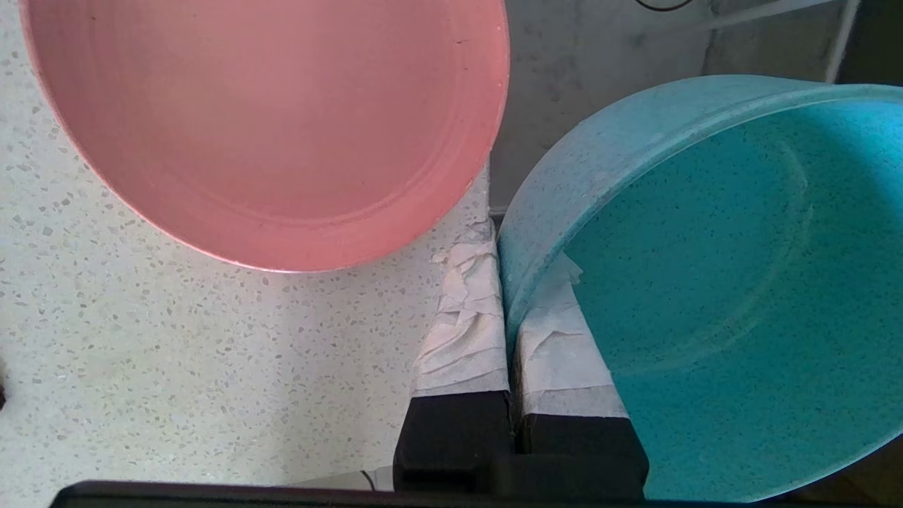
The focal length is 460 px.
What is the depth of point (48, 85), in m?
0.19
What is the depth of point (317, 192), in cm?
24.7
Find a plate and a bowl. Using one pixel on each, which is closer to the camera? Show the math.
Plate: at (269, 119), depth ≈ 23.1 cm
Bowl: at (741, 281), depth ≈ 18.2 cm
Depths: 18.2 < 23.1
Closer: bowl
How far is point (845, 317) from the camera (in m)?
0.17
